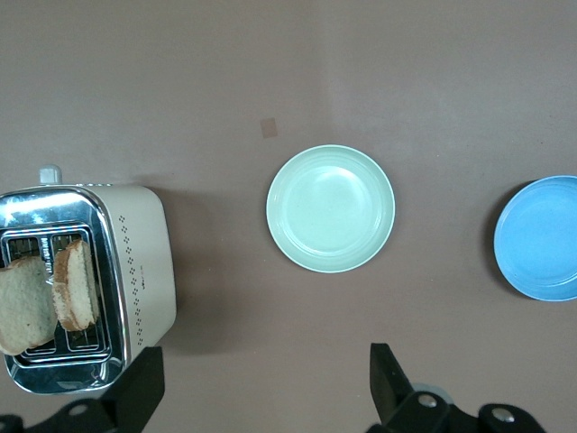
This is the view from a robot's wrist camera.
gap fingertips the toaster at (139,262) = 34.7 centimetres
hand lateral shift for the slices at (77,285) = left by 22.2 centimetres
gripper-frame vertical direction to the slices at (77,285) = down
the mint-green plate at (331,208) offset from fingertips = right by 7.3 centimetres, up by 4.6 centimetres and forward by 40.1 centimetres
